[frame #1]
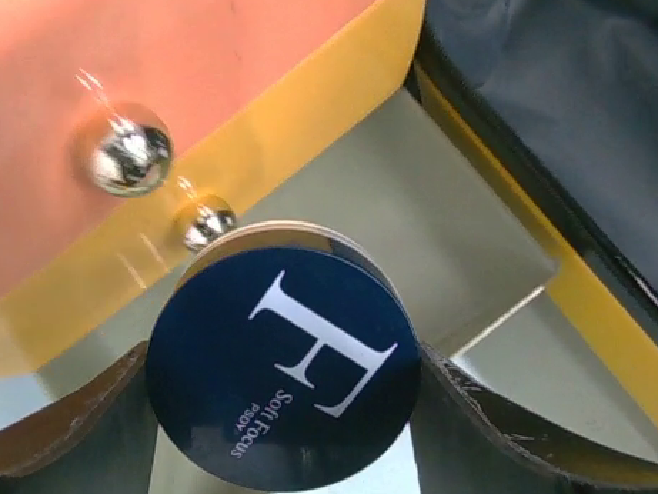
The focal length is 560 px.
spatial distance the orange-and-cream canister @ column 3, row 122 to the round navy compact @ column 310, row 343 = 8.0cm
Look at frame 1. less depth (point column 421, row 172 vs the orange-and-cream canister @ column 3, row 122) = The orange-and-cream canister @ column 3, row 122
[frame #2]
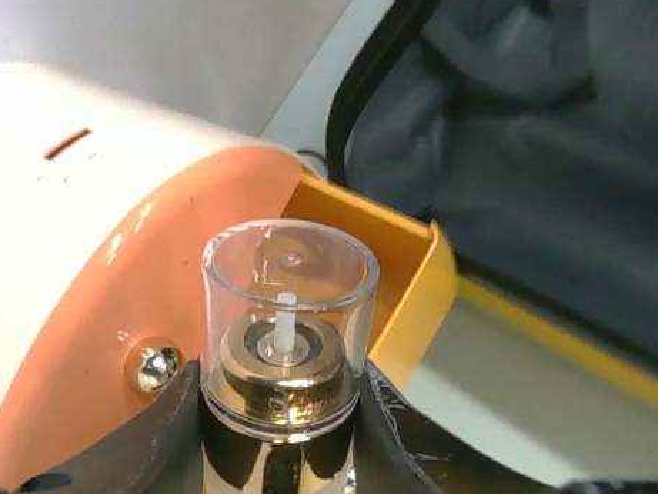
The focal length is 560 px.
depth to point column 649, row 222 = 36.5cm
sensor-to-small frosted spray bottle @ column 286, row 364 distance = 10.9cm
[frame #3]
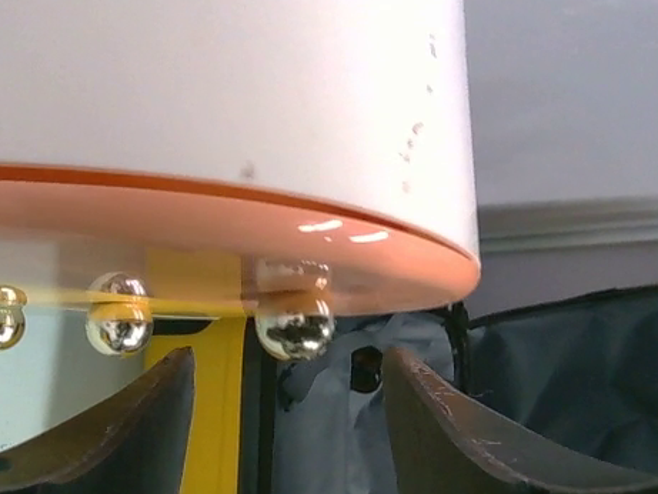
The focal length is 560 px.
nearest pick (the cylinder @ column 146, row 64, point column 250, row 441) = The cylinder @ column 146, row 64
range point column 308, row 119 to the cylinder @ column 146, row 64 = 2.8cm
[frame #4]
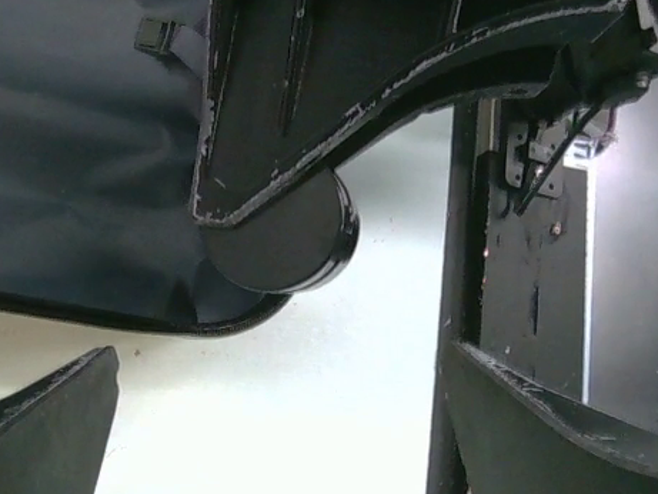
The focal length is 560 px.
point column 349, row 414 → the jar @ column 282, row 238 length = 31.1cm
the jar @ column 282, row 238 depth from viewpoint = 16.8cm
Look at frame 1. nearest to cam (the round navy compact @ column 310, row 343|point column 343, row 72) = The round navy compact @ column 310, row 343
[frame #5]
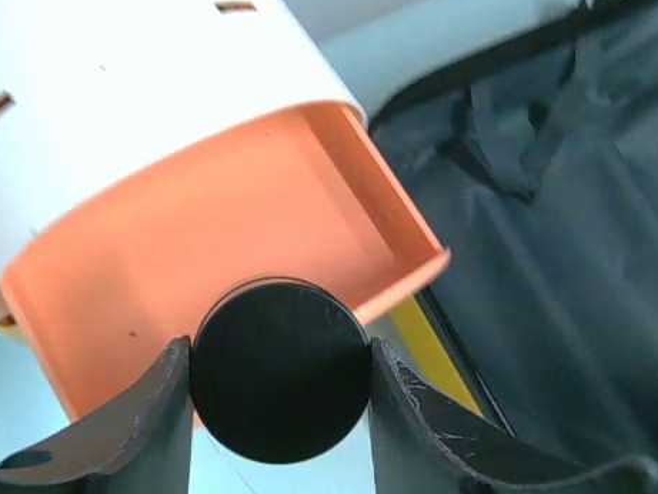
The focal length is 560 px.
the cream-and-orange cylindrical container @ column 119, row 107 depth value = 22.1cm
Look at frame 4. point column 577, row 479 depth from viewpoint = 8.8cm
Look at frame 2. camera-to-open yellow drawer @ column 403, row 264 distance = 26.0cm
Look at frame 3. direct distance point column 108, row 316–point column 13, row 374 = 14.9cm
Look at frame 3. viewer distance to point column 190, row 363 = 14.6cm
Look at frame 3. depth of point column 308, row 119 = 9.9cm
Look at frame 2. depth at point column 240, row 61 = 44.6cm
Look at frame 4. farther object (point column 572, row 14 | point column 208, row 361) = Point column 208, row 361
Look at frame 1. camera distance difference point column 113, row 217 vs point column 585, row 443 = 8.2cm
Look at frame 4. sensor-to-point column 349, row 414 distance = 44.5cm
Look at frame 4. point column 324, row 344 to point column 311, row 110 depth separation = 28.7cm
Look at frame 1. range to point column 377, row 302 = 12.2cm
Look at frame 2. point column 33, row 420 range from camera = 18.5cm
